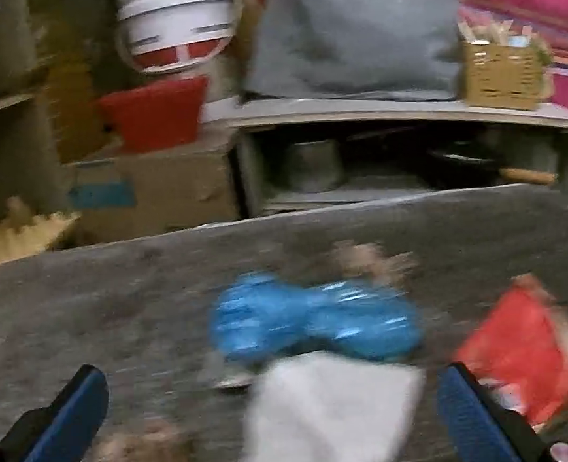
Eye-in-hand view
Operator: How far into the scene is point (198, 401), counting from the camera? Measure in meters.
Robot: 0.233 meters, roughly.
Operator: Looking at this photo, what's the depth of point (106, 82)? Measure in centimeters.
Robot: Point (106, 82) sits about 93.5 centimeters away.
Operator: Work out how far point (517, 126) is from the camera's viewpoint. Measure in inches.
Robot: It's 31.0 inches away.
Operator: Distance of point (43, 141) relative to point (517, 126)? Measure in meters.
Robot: It's about 0.995 meters.
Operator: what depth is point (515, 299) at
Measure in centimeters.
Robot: I'd say 20.3 centimeters.
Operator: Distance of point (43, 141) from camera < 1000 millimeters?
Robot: Yes
